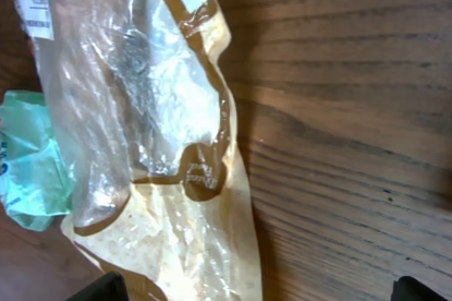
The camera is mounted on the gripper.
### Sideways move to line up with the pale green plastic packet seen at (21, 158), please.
From here, 5.1 inches to the left.

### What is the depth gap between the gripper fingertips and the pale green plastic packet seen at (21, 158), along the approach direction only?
Roughly 3.7 inches.

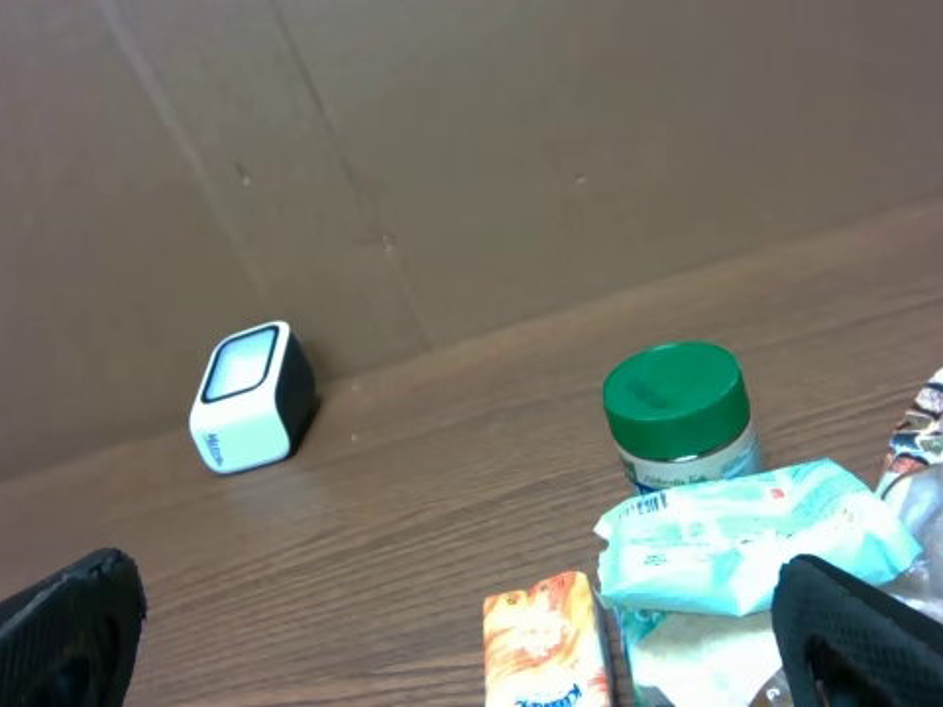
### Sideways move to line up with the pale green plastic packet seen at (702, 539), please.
From here, 3.6 inches to the right.

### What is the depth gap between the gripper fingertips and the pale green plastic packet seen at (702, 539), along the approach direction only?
Roughly 5.2 inches.

